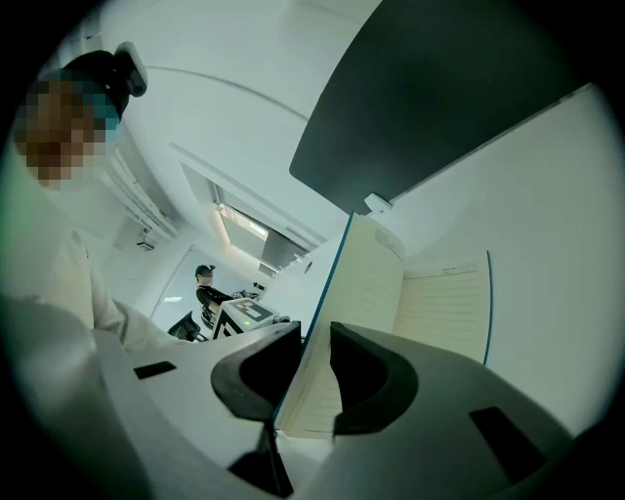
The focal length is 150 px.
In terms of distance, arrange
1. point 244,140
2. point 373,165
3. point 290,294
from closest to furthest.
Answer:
point 373,165
point 244,140
point 290,294

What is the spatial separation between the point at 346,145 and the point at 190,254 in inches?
125.54

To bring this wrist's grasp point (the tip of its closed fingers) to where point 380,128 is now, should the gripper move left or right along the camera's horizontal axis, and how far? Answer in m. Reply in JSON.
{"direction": "right", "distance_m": 0.114}

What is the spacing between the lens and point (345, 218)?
593 mm

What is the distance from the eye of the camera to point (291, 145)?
1.335 feet

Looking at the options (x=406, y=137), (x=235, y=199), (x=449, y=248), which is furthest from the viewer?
(x=235, y=199)

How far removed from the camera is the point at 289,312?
1.889 feet

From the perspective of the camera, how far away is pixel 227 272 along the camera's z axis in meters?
2.513

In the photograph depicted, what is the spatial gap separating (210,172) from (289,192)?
494 mm

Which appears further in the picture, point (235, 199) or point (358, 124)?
point (235, 199)

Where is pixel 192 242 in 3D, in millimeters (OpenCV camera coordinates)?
(-2330, -132, 2344)

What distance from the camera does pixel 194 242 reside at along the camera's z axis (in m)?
2.359

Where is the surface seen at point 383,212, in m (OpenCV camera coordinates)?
(0.166, -0.091, 0.336)

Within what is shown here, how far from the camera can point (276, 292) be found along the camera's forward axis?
1.093 metres

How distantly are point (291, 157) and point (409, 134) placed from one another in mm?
377

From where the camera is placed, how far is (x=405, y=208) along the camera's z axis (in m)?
0.274

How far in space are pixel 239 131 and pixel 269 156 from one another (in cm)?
14.6

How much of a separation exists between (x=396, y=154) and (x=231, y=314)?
14.02 inches

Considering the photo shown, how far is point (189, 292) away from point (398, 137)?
3307 millimetres

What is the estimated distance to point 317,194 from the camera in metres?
0.549

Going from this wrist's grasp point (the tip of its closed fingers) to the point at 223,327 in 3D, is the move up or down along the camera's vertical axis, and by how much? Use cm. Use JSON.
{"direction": "down", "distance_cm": 4.7}

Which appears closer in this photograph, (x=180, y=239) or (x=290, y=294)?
(x=290, y=294)

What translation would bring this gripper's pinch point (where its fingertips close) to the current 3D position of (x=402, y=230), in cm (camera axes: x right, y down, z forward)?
(17.2, -8.8, 14.7)

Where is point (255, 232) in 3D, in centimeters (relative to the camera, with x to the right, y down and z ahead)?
(-67.7, -18.9, 159.7)

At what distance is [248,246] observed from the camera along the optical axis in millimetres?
2188

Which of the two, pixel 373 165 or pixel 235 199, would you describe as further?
pixel 235 199

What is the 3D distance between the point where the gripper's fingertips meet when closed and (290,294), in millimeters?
645
